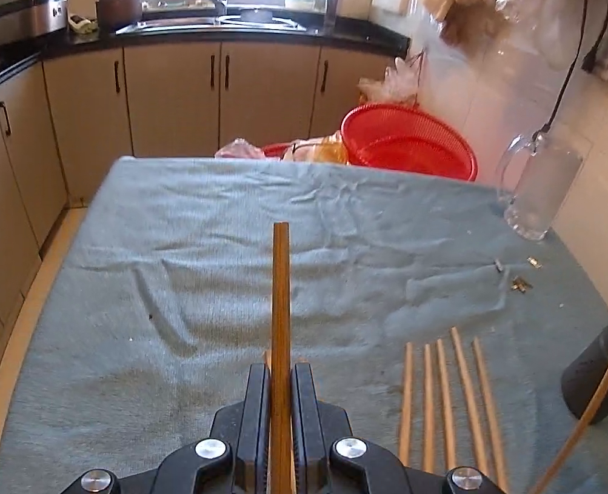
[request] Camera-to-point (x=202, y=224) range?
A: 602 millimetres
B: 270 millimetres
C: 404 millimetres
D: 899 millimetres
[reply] C
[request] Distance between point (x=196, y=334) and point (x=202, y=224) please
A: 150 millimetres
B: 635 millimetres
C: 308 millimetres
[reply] A
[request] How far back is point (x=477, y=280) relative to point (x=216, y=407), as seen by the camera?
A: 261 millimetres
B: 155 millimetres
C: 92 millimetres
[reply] B
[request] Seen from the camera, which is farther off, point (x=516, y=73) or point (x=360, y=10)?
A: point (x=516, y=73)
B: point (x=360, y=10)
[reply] B
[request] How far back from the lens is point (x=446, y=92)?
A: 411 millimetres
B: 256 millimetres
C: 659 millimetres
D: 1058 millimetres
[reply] D
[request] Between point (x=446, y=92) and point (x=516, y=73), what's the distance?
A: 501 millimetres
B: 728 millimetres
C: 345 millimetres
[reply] C
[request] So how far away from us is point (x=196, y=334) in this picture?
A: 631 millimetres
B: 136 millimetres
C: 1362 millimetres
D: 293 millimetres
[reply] D
